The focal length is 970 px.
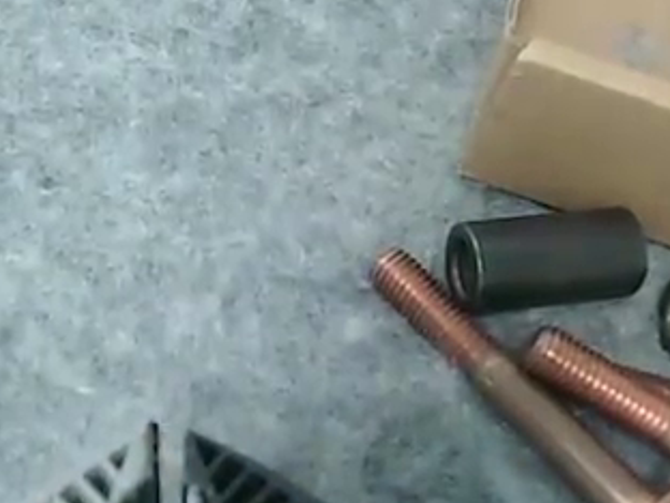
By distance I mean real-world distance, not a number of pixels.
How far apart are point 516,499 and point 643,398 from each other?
28mm

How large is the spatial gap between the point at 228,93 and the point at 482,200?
6.0 centimetres

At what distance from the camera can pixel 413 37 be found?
0.732ft

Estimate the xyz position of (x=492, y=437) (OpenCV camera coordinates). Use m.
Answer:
(0.028, 0.034, 0.175)

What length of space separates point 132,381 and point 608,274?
3.51 inches

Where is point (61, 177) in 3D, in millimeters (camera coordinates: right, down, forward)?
(-55, -15, 194)

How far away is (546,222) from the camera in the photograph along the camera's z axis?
0.597ft

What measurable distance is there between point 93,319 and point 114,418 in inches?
0.81

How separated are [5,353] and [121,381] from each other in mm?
22

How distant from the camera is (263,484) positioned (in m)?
0.123

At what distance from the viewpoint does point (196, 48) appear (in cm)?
21.9

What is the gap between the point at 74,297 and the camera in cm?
18.1

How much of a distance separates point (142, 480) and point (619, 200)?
0.372 feet

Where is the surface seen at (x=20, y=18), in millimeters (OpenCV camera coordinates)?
(-70, -51, 214)

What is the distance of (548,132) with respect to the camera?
7.12 inches

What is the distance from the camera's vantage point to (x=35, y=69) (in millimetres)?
207

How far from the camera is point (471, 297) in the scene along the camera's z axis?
17.9 cm

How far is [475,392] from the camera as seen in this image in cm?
17.9
